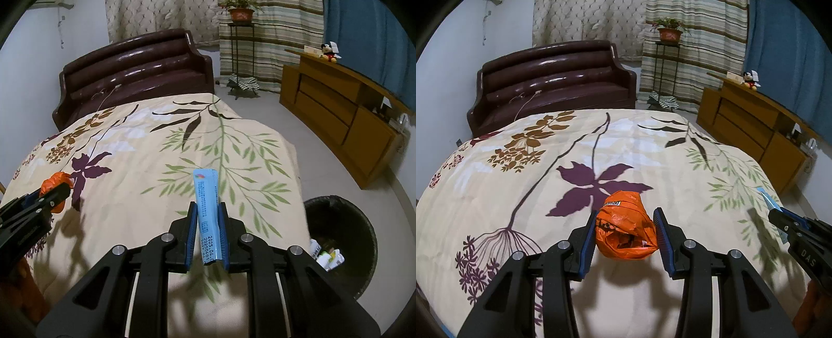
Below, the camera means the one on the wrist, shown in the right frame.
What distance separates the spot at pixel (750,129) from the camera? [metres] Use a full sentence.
The distance from the camera to the spot at pixel (750,129) is 1.03 m.
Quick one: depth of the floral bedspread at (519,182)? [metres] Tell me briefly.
The depth of the floral bedspread at (519,182) is 0.20 m.
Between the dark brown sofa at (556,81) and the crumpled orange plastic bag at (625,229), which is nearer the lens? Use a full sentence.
Of the crumpled orange plastic bag at (625,229) and the dark brown sofa at (556,81), the camera is closer to the crumpled orange plastic bag.
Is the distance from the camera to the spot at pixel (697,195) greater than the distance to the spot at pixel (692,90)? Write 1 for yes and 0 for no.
0
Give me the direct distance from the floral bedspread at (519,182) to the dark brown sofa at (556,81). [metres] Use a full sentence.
distance from the floral bedspread at (519,182) to the dark brown sofa at (556,81) is roughly 1.85 m
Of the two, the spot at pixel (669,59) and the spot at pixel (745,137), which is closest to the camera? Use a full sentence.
Of the spot at pixel (669,59) and the spot at pixel (745,137), the one in front from the camera's view is the spot at pixel (745,137).
